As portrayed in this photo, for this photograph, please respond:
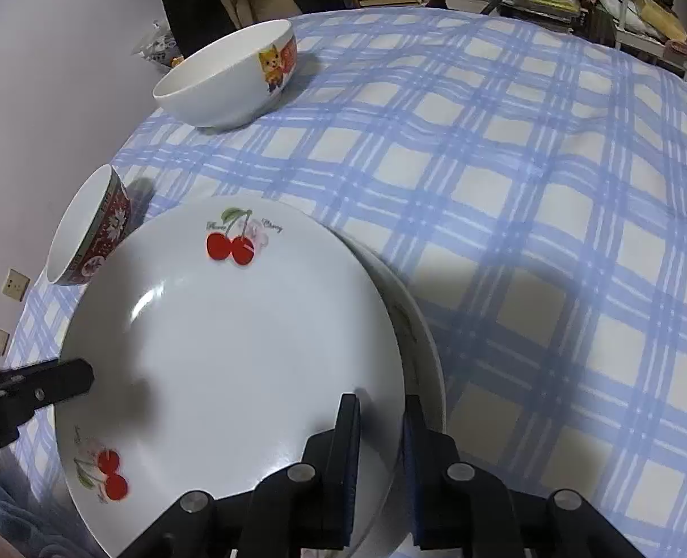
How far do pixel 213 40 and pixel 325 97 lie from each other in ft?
2.987

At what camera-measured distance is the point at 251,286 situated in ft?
0.523

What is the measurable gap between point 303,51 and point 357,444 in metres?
0.381

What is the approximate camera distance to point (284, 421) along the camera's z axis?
0.438 feet

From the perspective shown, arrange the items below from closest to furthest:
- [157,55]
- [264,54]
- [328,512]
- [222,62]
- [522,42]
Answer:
[328,512] → [264,54] → [522,42] → [222,62] → [157,55]

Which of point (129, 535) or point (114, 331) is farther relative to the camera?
point (114, 331)

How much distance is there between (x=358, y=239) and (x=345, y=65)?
19.8cm

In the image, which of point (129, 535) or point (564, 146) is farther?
point (564, 146)

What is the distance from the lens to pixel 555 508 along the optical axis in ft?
0.172

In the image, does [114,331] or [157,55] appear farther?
[157,55]

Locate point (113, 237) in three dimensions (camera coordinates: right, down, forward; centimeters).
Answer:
(-18.5, -3.7, 23.6)

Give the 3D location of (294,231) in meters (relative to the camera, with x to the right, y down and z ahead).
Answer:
(-0.021, -0.020, 0.146)

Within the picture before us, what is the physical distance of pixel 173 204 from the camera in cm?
25.9

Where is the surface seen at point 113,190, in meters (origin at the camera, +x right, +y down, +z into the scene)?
(-0.183, -0.074, 0.228)

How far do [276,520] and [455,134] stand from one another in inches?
8.61

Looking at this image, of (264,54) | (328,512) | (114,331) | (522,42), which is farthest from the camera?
(522,42)

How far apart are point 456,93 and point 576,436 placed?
0.230 m

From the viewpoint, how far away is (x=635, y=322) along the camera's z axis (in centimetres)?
12.5

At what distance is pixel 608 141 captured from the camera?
0.162 metres

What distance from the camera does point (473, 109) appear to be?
8.23 inches

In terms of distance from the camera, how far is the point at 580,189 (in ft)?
0.514

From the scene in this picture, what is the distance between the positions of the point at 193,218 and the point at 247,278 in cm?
4.3

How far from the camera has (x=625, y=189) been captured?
149 mm
